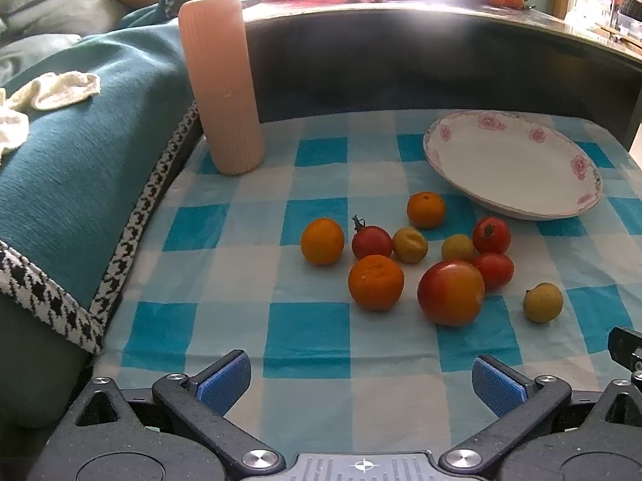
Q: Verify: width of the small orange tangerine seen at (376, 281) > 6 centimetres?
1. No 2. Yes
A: 1. No
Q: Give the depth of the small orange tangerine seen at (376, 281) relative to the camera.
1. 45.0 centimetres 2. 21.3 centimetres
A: 2. 21.3 centimetres
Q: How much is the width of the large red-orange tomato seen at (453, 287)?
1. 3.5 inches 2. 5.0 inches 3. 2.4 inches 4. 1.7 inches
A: 4. 1.7 inches
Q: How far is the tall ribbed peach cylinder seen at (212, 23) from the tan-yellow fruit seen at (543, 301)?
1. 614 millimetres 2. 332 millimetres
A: 2. 332 millimetres
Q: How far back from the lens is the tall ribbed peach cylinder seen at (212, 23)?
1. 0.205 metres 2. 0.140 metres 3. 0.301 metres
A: 1. 0.205 metres
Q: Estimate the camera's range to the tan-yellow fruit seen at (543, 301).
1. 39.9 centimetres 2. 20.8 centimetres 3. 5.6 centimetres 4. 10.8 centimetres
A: 2. 20.8 centimetres
